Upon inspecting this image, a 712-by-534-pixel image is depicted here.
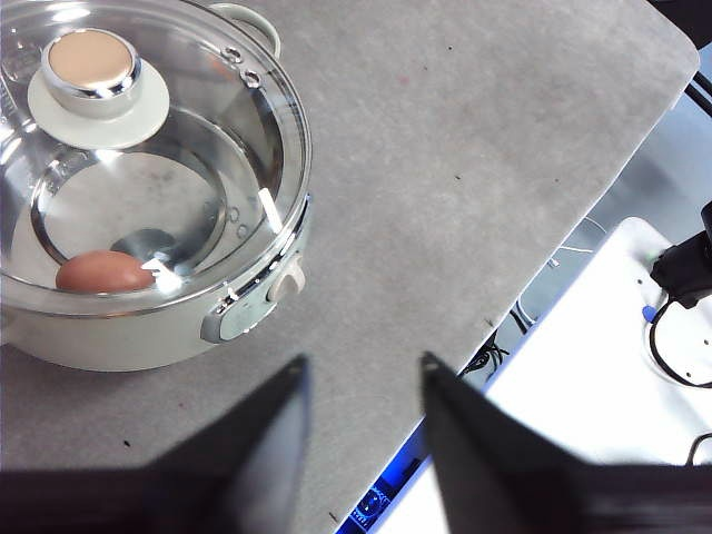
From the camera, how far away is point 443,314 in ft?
1.517

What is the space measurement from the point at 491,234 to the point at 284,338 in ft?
0.774

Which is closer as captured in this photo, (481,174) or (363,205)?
(363,205)

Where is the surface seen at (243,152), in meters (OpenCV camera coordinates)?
(-0.100, -0.095, 0.417)

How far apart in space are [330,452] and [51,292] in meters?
0.228

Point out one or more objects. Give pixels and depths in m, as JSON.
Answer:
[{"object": "egg", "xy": [104, 273], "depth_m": 0.278}]

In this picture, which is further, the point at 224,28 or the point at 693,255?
the point at 693,255

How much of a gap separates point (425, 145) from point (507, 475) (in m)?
0.491

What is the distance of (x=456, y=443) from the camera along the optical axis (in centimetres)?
9.7

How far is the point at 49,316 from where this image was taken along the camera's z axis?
0.254 meters

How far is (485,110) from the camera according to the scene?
0.581 metres

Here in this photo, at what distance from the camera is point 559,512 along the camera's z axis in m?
0.060

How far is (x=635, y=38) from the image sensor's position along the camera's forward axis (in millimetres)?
713

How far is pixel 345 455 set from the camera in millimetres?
393

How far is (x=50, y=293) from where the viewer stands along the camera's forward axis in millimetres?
259

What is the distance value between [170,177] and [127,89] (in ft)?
0.538

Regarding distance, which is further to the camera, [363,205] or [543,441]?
[363,205]

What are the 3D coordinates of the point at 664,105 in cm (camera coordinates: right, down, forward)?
(39.7, -21.5, 67.0)
